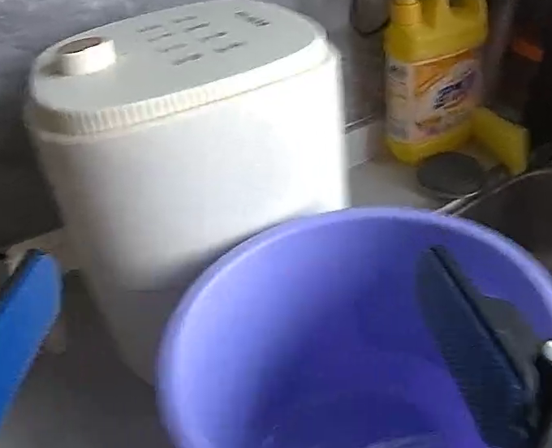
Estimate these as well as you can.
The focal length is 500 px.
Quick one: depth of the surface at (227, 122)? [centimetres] 25.6 centimetres
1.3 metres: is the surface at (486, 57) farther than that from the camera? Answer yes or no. No
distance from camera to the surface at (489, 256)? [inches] 10.2 inches
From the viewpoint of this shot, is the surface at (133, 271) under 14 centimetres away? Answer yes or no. No
